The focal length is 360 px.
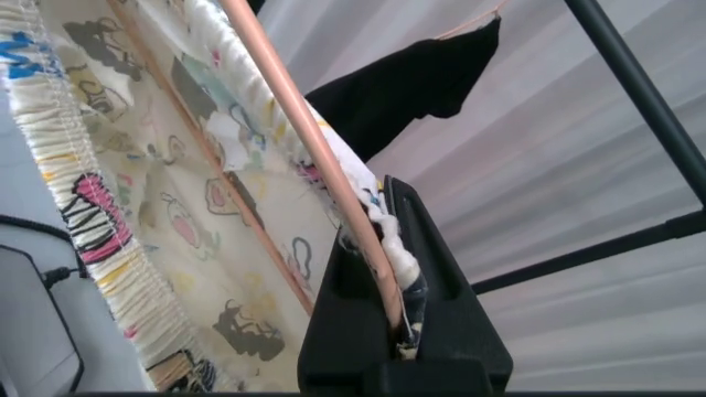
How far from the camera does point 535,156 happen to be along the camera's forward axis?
1.024m

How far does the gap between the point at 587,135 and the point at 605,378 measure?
0.767 meters

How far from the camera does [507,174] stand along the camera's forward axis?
1091 mm

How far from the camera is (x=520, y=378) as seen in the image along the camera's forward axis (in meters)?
1.253

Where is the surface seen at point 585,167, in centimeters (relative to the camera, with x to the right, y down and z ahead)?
(64.3, -8.3, 95.4)

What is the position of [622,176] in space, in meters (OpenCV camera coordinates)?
(0.713, -0.053, 0.910)

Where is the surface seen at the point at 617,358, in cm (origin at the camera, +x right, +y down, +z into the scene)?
(81.0, 48.7, 105.1)

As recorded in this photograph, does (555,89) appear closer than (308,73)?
Yes

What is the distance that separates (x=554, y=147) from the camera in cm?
98.6

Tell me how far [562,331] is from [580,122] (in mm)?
672

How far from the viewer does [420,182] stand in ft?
4.251

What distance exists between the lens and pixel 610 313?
1.036 meters

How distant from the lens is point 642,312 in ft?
3.222

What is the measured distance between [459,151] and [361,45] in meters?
0.519

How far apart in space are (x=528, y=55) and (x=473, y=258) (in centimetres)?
67.2

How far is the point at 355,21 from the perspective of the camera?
1251mm

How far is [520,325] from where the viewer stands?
123.1 cm

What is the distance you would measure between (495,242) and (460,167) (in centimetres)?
27.8

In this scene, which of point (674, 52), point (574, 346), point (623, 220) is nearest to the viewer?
point (674, 52)

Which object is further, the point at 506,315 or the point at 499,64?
the point at 506,315

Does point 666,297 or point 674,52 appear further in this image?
point 666,297

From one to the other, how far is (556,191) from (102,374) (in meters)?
1.295

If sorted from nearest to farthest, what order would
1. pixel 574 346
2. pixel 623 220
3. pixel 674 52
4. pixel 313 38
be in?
pixel 674 52, pixel 623 220, pixel 574 346, pixel 313 38
